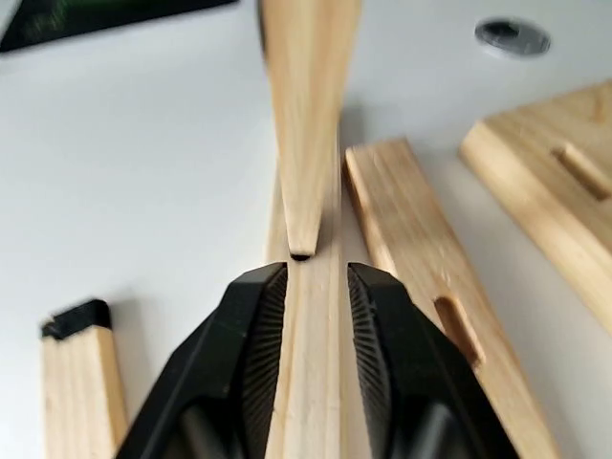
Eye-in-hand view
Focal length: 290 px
[INFO] less depth (the spot at (152, 299) vs the spot at (62, 389)): The spot at (62, 389)
[INFO] the spot at (62, 389) / the spot at (152, 299) distance: 5 centimeters
[INFO] distance from camera to the spot at (490, 27): 23 centimeters
[INFO] range to the spot at (85, 340): 12 centimeters
[INFO] depth of the spot at (454, 266): 12 centimeters
[INFO] the spot at (330, 309) depth estimate: 12 centimeters
